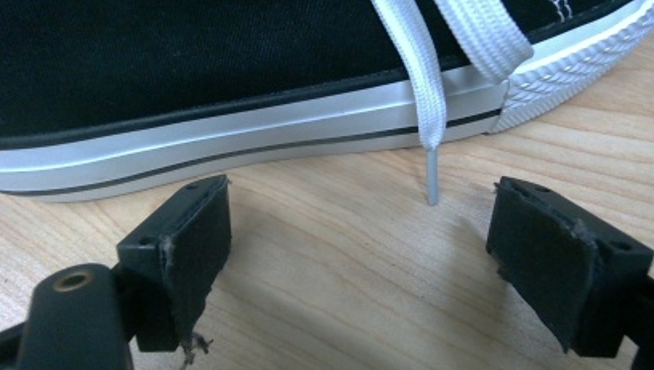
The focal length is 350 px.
Q1. Are the camera and the surface at column 244, row 191 separated by more than 0.07 meters? True or false?
A1. True

Q2. Are the camera and the surface at column 417, row 109 separated by more than 0.06 meters? True or false?
A2. True

Q3. Are the camera and the surface at column 577, row 357 separated by more than 0.07 meters? True or false?
A3. True

Q4. Are the camera and the surface at column 220, row 346 separated by more than 0.04 meters? True or false?
A4. True

Q5. Are the camera and the surface at column 186, row 39 separated by more than 0.05 meters? True or false?
A5. True

Q6. Are the camera and the surface at column 561, row 357 separated by more than 0.043 meters? True or false?
A6. True

Q7. Can you tell how far the surface at column 337, row 234 is from the camera (metres)?
A7. 0.106 meters

